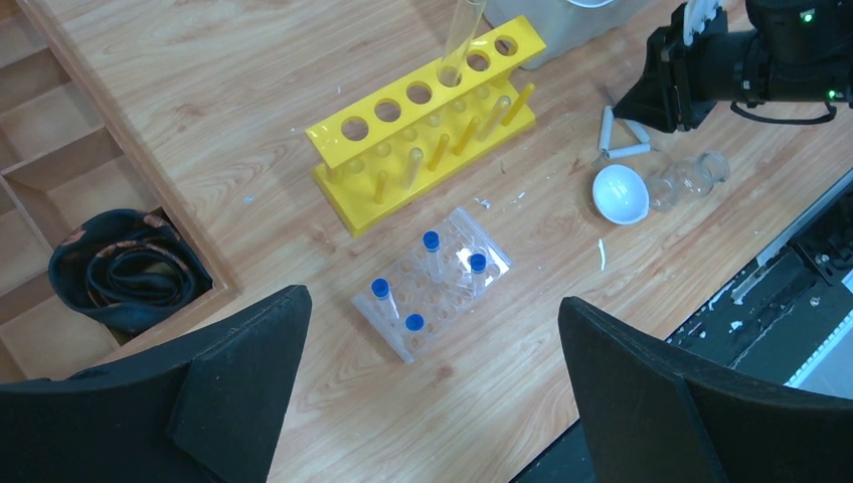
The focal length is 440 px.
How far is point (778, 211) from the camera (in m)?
0.514
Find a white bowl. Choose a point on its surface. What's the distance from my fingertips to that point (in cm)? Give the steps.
Where the fingertips would meet: pixel (432, 300), depth ~ 14.9 cm
White bowl: pixel (620, 191), depth ~ 46.1 cm
Forward = object depth - fingertip depth = 46.1 - 14.9 = 31.2 cm
Right of the fingertips ~ 19.9 cm
Down from the fingertips ~ -7.6 cm
Distance = sqrt(forward**2 + right**2 + down**2) = sqrt(31.2**2 + 19.9**2 + (-7.6)**2) = 37.8 cm
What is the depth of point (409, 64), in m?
0.469
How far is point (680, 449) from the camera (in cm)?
7.4
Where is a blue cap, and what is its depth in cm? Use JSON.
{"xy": [412, 321], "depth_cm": 33.3}
